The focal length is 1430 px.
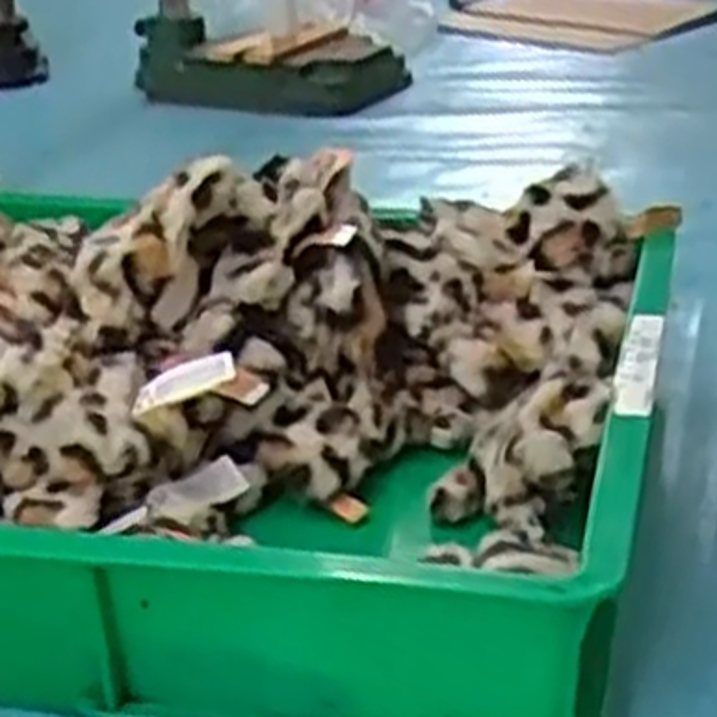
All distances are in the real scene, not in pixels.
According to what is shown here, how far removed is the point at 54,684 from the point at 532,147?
751 mm

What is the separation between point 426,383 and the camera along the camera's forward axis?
674 mm

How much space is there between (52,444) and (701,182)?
2.191 feet

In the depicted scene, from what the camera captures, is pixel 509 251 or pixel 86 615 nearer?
pixel 86 615

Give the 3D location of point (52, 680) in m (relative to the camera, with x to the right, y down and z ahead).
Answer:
(-0.108, 0.114, 0.497)

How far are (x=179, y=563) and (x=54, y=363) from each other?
166mm

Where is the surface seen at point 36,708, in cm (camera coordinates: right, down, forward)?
(-11.6, 12.6, 50.5)

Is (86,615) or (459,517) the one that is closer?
(86,615)

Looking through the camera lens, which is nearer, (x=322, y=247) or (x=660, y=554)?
(x=660, y=554)

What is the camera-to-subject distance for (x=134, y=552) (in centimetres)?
45.1

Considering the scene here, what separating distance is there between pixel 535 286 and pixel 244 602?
277 mm

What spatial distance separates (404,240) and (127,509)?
0.201m

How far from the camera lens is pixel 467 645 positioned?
442 mm

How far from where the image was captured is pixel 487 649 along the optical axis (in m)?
0.442

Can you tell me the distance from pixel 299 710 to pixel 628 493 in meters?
0.133

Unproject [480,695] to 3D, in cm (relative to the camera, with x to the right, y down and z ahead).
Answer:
(3.9, 10.9, 45.6)

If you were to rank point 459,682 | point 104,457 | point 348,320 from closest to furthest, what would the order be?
point 459,682
point 104,457
point 348,320

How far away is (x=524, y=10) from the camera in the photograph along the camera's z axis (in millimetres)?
1589

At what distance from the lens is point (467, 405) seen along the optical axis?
0.665 m

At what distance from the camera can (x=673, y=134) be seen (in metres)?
1.177

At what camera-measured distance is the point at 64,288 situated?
63.5 centimetres

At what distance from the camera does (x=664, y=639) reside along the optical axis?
1.735ft

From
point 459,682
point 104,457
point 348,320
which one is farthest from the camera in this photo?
point 348,320
